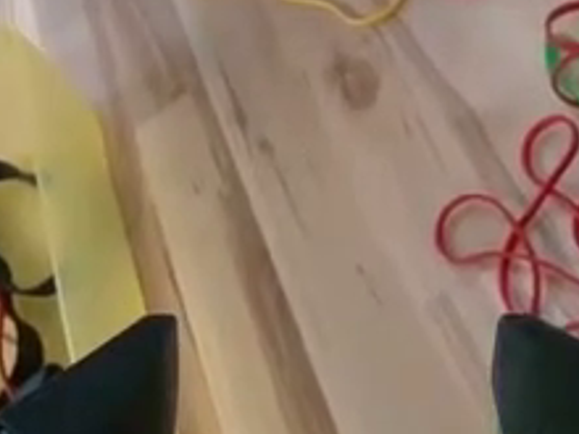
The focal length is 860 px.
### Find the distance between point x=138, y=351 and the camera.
9.1 centimeters

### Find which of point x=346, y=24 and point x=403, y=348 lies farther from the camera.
point x=346, y=24

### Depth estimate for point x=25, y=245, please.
42.4 centimeters

